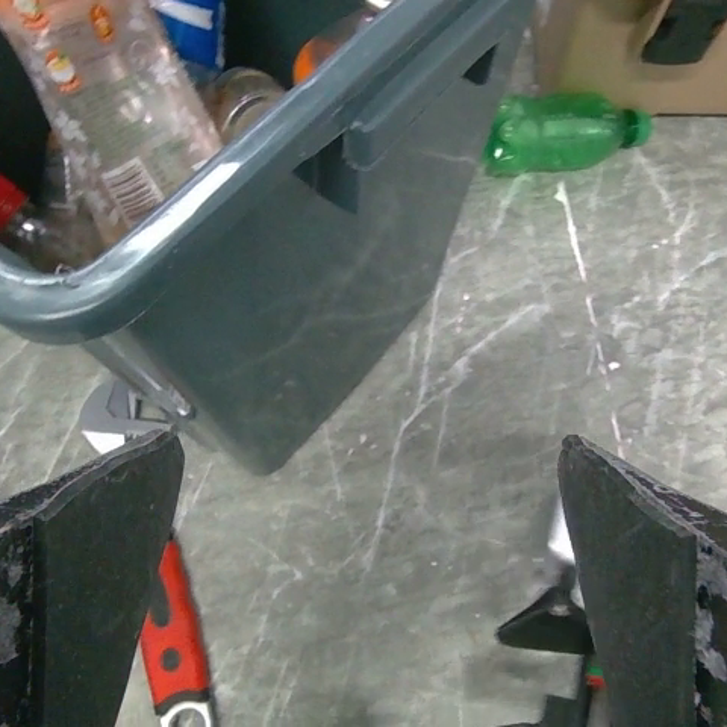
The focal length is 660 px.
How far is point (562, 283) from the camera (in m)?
0.540
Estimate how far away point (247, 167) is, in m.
0.154
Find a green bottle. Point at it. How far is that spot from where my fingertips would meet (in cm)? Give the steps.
Where the fingertips would meet: pixel (368, 444), depth ≈ 14.9 cm
Green bottle: pixel (559, 132), depth ≈ 54.0 cm
Forward = object depth - fingertip depth = 54.0 - 14.9 = 39.1 cm
Right of the fingertips ≈ 14.2 cm
Down from the fingertips ≈ -21.2 cm
Total distance = √(forward² + right² + down²) = √(39.1² + 14.2² + (-21.2)²) = 46.7 cm
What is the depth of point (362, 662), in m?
0.429
